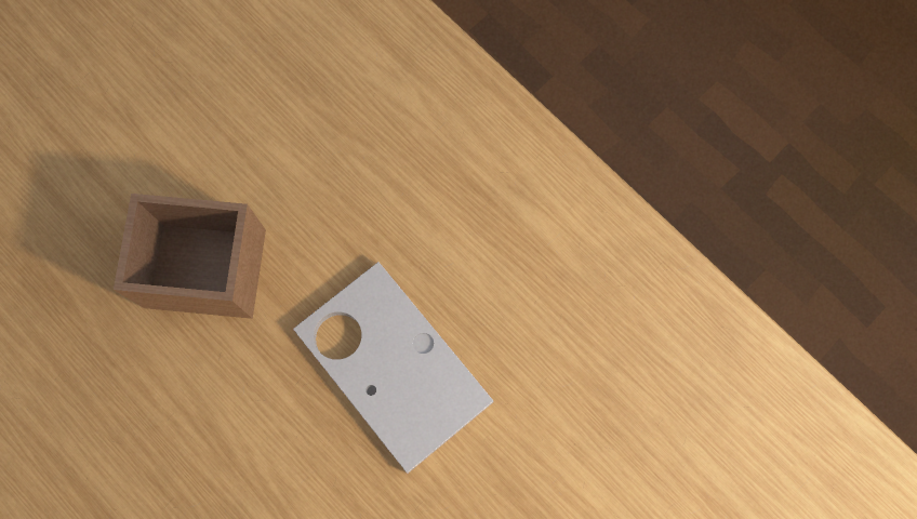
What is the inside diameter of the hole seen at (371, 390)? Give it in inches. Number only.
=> 0.4
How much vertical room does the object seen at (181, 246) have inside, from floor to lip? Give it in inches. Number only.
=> 3.0
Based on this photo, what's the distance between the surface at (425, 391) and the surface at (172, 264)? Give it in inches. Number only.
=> 10.3
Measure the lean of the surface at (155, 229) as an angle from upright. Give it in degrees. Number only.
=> 0
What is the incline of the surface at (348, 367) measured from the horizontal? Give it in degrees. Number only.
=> 0
